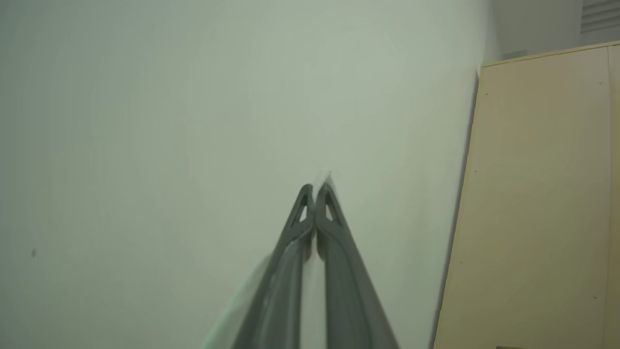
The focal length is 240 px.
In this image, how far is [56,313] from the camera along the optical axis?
23.5 cm

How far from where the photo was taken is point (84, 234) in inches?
9.70

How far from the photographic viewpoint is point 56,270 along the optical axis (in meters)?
0.23

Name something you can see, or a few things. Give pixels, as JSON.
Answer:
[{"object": "beige wooden panel", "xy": [533, 193]}, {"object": "pale wall", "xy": [193, 120]}]
